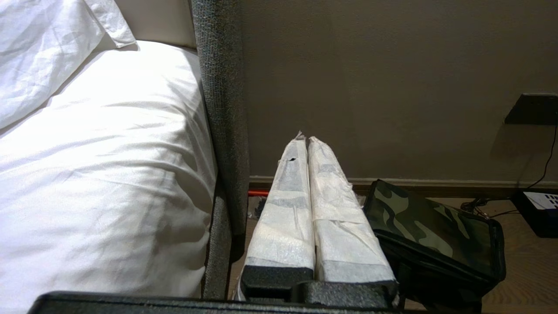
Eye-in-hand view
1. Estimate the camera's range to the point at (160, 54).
about 461 mm
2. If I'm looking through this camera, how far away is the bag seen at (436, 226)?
about 700 mm
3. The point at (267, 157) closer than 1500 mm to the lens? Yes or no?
yes
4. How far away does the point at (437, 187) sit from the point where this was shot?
about 979 mm
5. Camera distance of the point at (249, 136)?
about 861 mm
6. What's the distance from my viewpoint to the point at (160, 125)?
about 354 mm
